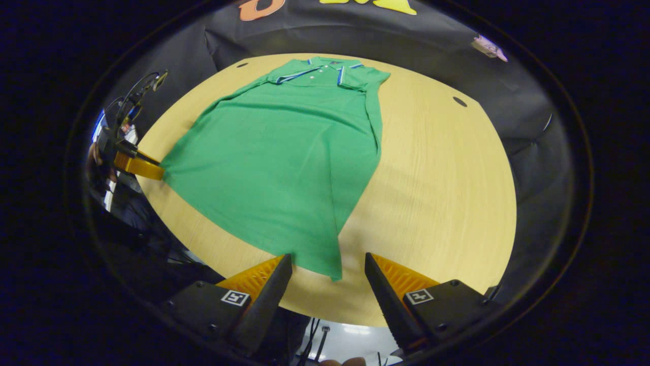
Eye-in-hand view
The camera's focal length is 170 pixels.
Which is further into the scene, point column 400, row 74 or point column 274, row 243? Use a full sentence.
Of point column 400, row 74 and point column 274, row 243, the more distant from the viewpoint is point column 400, row 74.

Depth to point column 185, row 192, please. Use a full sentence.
From the lens, point column 185, row 192 is about 7.3 inches away.

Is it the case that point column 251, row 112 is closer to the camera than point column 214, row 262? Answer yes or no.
no

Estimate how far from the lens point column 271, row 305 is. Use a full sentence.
Point column 271, row 305 lies at roughly 3.0 inches from the camera.

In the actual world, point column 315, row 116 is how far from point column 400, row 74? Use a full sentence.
The Euclidean distance from point column 315, row 116 to point column 400, row 74 measures 15.2 inches.

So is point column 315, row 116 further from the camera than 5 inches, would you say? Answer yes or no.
yes

